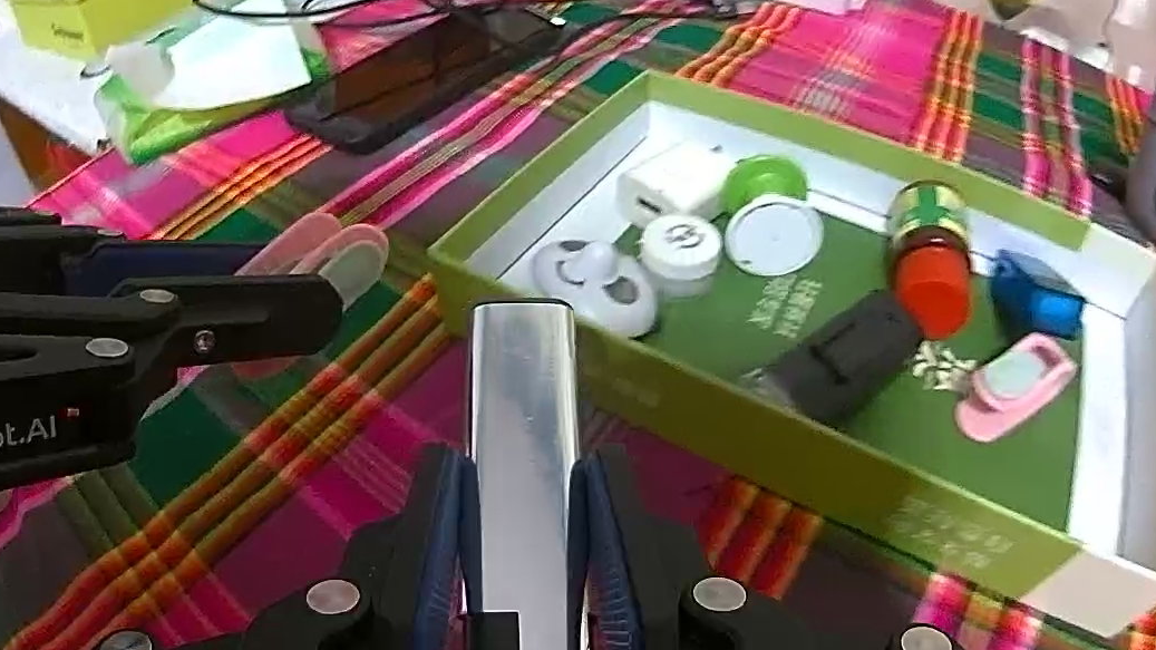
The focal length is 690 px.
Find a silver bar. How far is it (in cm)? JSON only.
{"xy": [530, 628], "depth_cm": 10.1}
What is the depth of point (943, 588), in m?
0.146
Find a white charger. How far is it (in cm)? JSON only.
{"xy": [685, 181], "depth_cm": 24.7}
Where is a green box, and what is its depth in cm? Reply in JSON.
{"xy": [746, 432], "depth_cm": 16.6}
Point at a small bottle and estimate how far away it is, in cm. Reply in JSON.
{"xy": [925, 221], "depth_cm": 20.5}
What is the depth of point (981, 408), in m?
0.180
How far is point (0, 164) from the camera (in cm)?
85.6
